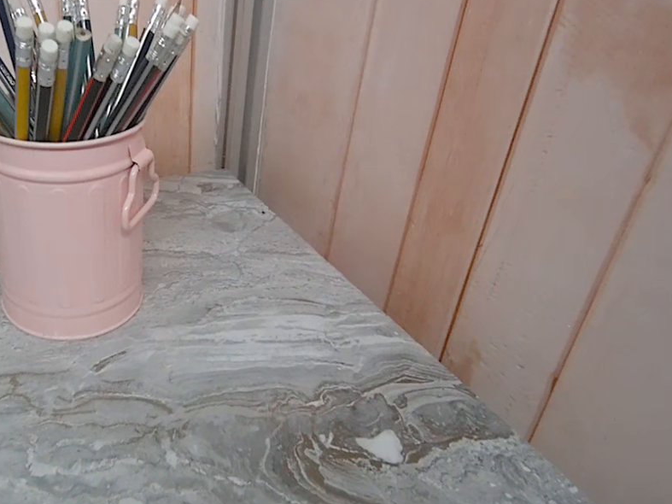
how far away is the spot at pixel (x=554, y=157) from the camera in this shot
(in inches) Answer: approx. 13.6 inches
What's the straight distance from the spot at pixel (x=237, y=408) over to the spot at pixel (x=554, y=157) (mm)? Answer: approx. 207 millimeters
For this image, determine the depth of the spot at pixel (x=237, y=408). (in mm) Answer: approx. 300 millimeters
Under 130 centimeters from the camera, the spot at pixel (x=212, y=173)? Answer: yes
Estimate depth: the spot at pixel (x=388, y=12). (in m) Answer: approx. 0.407 meters
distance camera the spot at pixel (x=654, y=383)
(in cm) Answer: approx. 31.8 centimeters
